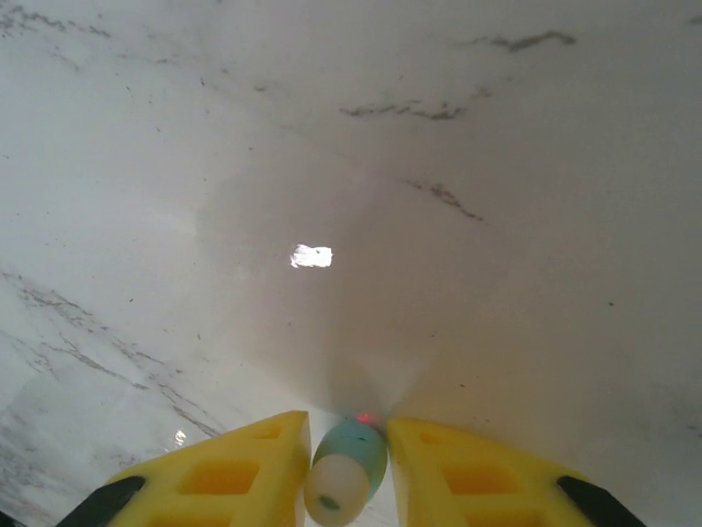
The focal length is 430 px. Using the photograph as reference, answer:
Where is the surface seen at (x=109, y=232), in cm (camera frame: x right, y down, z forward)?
(-5.6, -0.8, 9.9)

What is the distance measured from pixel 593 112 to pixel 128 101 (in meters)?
0.074

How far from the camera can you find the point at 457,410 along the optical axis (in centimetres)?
8.1

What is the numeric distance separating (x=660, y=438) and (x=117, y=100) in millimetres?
108

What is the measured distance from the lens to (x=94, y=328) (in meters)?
0.125

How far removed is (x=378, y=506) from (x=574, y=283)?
0.262 ft

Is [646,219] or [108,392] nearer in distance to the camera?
[646,219]

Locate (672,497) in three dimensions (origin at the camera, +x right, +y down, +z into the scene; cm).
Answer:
(5.3, 3.8, 7.1)

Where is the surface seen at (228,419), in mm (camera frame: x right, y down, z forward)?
(-34, 42, 119)

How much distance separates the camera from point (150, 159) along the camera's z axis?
0.082 m

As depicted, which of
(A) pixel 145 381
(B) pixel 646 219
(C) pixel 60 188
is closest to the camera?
(B) pixel 646 219

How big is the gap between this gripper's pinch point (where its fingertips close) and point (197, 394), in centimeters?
5.0

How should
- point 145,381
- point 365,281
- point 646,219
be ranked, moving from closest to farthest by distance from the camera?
1. point 646,219
2. point 365,281
3. point 145,381

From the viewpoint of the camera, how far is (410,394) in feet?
0.277

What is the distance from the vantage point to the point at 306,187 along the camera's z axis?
0.071m

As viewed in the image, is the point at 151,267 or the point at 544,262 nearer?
the point at 544,262

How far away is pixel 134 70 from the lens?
7.3cm

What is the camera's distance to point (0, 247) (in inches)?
4.90

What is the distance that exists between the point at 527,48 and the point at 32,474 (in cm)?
31.3

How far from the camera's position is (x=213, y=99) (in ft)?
0.228

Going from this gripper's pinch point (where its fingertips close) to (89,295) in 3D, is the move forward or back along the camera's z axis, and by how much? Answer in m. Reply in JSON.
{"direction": "forward", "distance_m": 0.024}

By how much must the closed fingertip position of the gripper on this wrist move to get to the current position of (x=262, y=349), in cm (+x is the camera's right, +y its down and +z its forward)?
(-2.0, -1.7, 0.3)

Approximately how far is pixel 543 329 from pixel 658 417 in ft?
0.071

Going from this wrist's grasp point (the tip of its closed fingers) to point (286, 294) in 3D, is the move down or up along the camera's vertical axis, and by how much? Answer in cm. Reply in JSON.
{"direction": "up", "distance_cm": 3.0}

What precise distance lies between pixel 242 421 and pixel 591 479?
8.2cm

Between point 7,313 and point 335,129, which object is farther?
point 7,313

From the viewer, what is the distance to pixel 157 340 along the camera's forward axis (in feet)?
0.373
